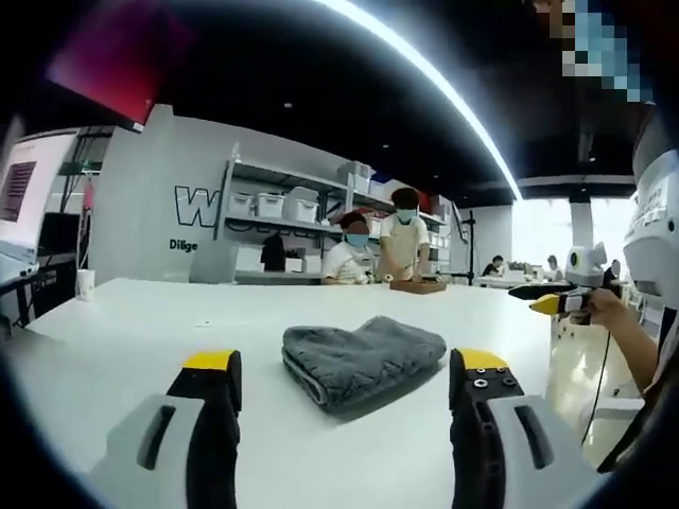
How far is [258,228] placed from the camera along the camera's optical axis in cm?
262.0

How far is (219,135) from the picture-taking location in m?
2.277

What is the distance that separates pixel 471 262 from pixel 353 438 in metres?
2.316

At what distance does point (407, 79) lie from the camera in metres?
2.009

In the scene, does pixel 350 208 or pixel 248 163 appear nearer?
pixel 248 163

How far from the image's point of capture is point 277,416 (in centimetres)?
19.8

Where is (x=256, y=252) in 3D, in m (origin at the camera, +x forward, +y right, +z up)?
(2.457, -1.007, 0.023)

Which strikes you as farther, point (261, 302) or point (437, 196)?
point (437, 196)

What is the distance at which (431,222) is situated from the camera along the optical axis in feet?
14.745

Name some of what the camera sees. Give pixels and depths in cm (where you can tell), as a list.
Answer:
- folded grey towel [363,358]: 27.5 cm
- wooden tray [417,284]: 134.3 cm
- white table [127,329]

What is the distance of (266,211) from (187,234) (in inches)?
41.15

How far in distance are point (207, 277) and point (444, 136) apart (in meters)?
3.896

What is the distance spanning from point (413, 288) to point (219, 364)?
1.374m

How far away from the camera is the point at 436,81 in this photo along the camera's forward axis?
5.224ft

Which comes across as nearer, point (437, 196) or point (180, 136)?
point (180, 136)

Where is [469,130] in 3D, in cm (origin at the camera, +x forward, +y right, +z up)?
(283.6, 208.4, 204.4)

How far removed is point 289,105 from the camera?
2472 mm

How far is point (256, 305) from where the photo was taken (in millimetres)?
717
